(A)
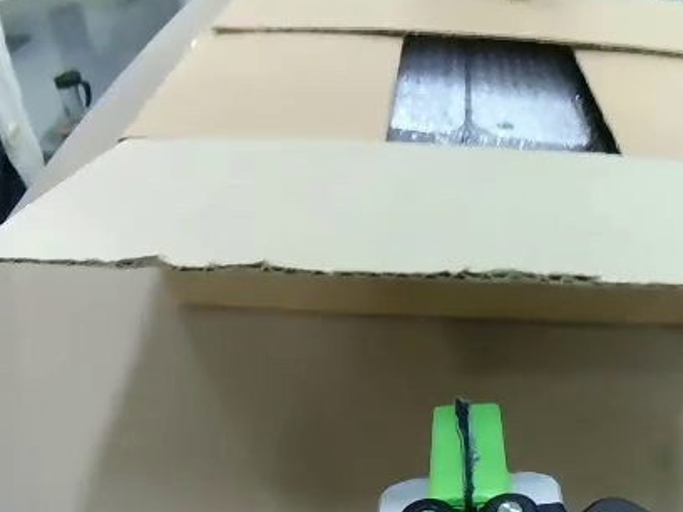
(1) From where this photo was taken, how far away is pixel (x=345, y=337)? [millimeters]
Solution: 313 mm.
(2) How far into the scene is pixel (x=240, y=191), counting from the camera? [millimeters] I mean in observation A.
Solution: 195 mm.
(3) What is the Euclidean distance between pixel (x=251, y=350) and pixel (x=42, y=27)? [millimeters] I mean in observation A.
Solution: 3900 mm.
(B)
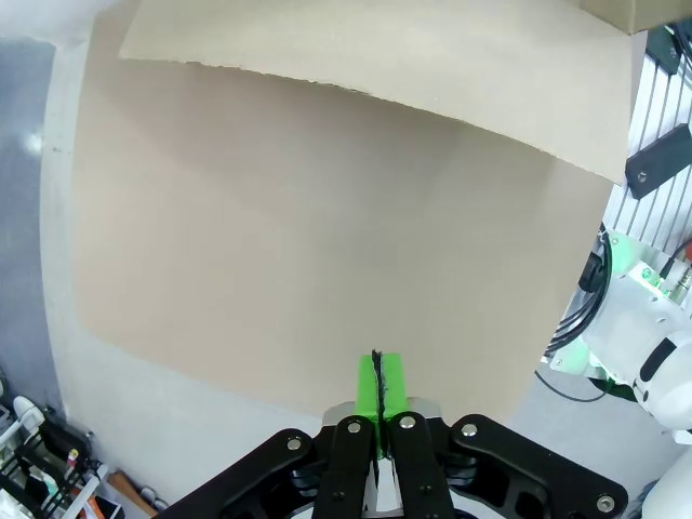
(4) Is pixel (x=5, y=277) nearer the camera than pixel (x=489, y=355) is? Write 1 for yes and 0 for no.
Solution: 0
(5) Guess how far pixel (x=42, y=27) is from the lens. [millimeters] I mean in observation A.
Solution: 3378 mm.
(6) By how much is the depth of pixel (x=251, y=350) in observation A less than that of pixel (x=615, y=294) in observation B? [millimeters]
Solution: 155 mm.
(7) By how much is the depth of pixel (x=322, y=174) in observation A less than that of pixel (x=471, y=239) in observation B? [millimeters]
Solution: 163 mm.
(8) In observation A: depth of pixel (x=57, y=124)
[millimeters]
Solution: 1490 mm.
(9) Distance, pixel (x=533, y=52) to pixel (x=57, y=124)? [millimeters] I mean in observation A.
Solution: 1440 mm.
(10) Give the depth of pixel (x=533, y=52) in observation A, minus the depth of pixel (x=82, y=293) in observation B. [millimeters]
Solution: -68 mm.
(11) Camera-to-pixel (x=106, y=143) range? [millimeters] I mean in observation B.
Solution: 375 mm.
